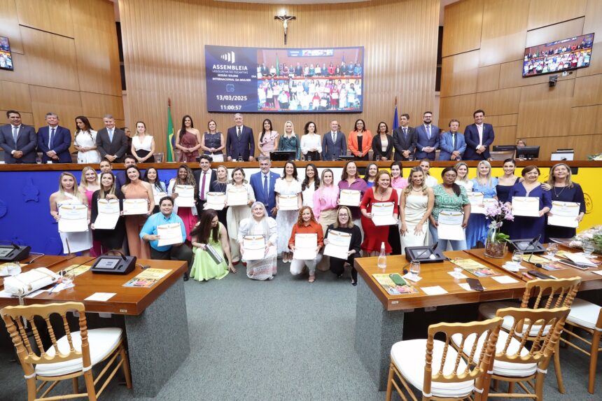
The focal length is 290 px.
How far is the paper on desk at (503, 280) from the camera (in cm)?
223.2
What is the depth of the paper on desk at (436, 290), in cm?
206.2
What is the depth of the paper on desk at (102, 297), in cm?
198.2
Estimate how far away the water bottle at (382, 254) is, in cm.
247.7
